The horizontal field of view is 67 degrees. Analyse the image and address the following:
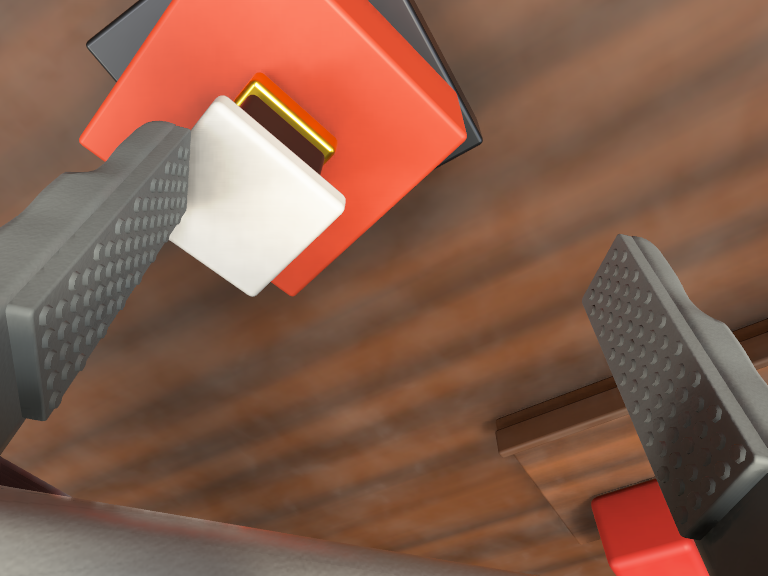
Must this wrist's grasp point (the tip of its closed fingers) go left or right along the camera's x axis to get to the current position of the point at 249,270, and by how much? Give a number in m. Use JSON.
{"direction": "left", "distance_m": 0.041}

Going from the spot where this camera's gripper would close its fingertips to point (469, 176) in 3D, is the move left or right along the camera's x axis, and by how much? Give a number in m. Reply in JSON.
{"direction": "right", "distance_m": 0.035}

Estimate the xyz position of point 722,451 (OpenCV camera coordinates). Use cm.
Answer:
(5.5, 2.7, 9.5)

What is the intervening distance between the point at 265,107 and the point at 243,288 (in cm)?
5.1

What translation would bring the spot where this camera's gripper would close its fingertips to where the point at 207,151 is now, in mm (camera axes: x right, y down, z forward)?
(-46, -16, -7)

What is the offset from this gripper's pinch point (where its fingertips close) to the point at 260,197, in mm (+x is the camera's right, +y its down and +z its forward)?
(-35, -6, 0)

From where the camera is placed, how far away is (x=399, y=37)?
20.2 cm

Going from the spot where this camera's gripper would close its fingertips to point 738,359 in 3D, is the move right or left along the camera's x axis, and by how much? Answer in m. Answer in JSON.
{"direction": "right", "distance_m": 0.062}

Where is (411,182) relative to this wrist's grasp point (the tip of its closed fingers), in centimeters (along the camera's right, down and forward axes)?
(0.5, -1.9, 4.9)

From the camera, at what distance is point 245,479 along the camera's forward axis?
1.326ft

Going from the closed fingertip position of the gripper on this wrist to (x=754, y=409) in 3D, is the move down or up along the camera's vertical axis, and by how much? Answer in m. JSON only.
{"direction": "down", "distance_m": 0.036}

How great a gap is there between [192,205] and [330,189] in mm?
35

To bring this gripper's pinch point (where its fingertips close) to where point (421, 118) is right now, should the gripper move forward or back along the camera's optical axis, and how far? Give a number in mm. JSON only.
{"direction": "forward", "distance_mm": 36}

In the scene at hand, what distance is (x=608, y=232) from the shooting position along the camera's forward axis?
0.284 m

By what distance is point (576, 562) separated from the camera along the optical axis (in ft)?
1.493

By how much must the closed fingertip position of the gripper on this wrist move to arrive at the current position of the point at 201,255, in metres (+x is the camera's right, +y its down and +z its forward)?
(-0.053, 0.008, 0.010)

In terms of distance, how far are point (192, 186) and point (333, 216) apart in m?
0.035

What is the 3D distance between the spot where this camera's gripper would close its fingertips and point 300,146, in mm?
42

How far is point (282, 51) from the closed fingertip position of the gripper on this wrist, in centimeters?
6.8

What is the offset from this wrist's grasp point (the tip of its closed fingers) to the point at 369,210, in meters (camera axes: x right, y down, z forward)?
(-0.010, -0.010, 0.055)
